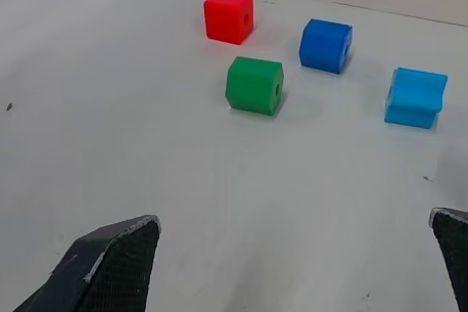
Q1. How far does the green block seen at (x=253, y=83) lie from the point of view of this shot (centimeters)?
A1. about 24.3 cm

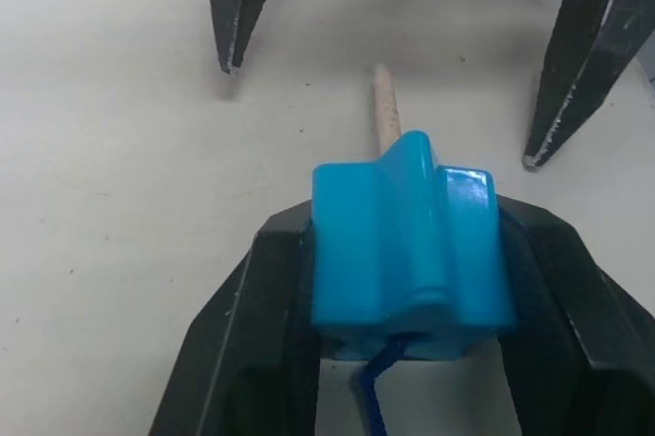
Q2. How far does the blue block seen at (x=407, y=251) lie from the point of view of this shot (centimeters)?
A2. about 7.0 cm

